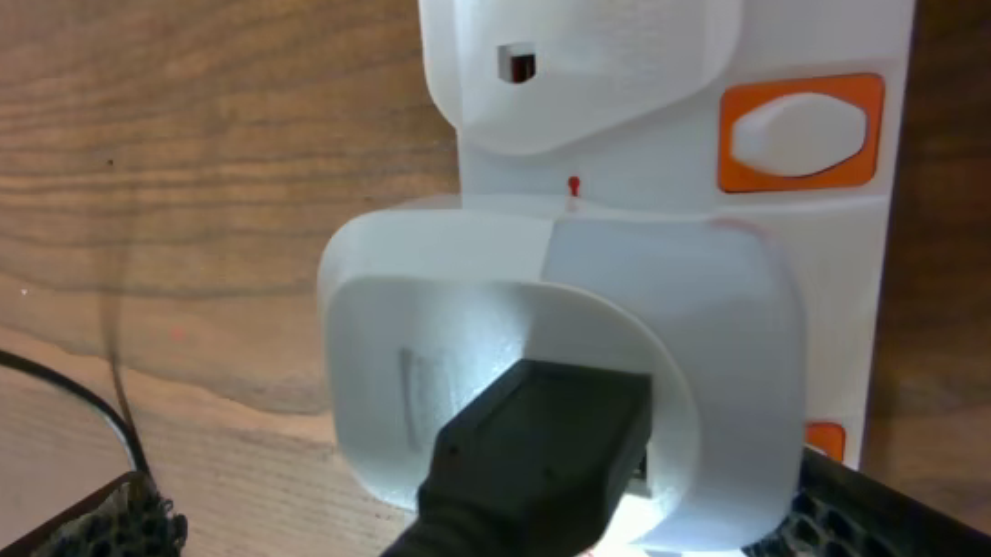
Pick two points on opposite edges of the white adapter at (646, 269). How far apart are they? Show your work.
True size ~ 8.2 cm
Edge pixels: (338, 233), (877, 297)
Size in the image = sqrt((877 - 338)**2 + (297 - 233)**2) = 543 px
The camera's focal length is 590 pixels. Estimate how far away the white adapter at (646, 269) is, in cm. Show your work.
Depth = focal length * true size / size in the image = 590 * 8.2 / 543 = 8.9 cm
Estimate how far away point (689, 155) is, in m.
0.09
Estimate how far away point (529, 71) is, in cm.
9.3
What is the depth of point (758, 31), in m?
0.08
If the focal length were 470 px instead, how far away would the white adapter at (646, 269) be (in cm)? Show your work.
Depth = focal length * true size / size in the image = 470 * 8.2 / 543 = 7.1 cm
